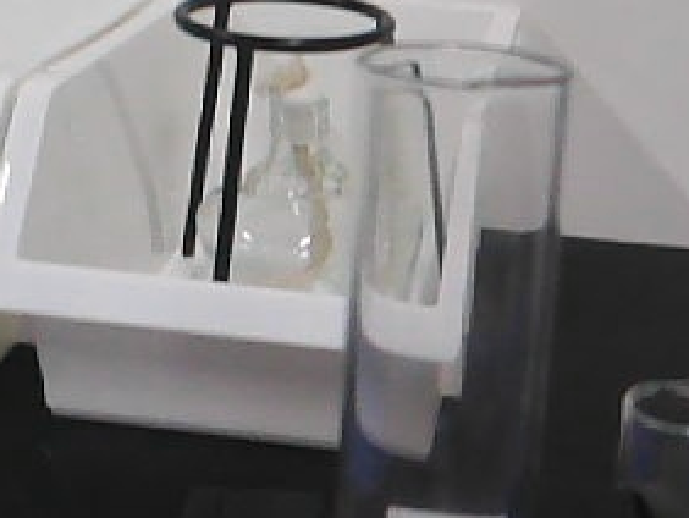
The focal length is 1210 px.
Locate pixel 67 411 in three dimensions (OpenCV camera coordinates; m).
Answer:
(-0.095, 0.053, 0.424)

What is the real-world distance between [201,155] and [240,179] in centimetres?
3.4

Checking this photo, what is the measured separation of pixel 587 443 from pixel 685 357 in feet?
0.272

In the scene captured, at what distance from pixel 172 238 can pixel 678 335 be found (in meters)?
0.218

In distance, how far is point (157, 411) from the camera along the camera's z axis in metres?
0.415

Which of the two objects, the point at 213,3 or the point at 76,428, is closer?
the point at 76,428

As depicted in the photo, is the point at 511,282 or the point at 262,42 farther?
the point at 262,42

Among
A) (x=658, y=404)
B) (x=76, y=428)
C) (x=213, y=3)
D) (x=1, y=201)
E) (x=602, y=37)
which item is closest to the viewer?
(x=658, y=404)

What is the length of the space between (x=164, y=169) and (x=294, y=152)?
0.082 meters

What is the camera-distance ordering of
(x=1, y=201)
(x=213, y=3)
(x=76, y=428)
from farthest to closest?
(x=213, y=3)
(x=76, y=428)
(x=1, y=201)

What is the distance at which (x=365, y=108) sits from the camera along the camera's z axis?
0.106m

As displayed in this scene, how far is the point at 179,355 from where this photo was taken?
40.0 cm

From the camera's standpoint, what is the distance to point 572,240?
58.9 cm

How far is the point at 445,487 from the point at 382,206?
24mm

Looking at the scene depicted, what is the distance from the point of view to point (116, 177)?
1.514ft

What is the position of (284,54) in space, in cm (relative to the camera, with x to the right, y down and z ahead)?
(-2.1, -7.2, 43.0)

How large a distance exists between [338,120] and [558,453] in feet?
0.498

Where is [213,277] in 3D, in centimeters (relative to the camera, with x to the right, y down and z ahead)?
(-4.6, 0.7, 42.9)

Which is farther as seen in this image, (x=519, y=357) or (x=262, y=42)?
(x=262, y=42)

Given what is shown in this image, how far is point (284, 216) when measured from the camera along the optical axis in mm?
451

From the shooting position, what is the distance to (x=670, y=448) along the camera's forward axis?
0.153 m

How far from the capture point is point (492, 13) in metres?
0.545

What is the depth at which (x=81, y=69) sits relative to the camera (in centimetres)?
42.6
